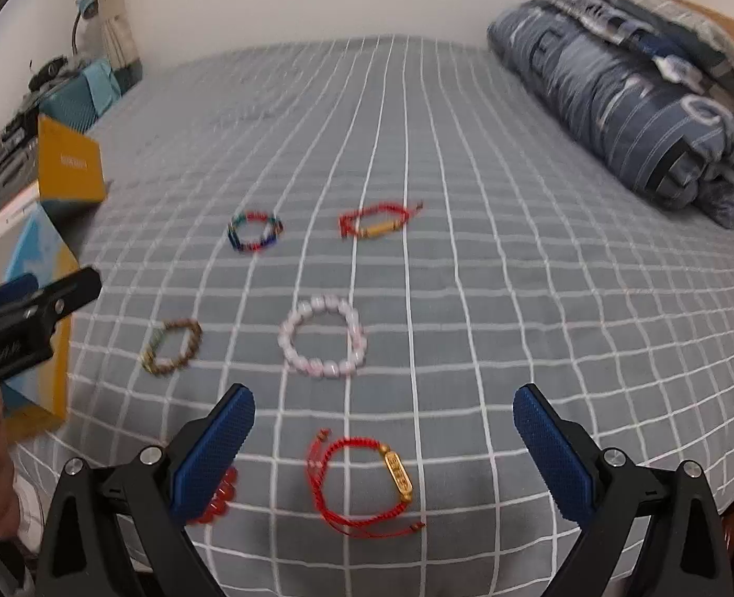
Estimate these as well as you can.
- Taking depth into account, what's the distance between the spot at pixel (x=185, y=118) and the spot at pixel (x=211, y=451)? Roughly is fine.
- 842mm
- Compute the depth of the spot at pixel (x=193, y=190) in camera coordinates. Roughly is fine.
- 397mm
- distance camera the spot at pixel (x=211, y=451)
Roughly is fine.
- 76mm
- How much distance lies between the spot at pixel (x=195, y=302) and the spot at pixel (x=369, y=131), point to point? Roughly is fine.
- 406mm
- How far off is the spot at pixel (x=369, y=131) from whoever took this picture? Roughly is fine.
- 503mm
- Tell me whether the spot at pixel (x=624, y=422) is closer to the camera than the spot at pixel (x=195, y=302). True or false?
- true
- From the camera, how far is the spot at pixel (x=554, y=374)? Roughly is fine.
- 227mm
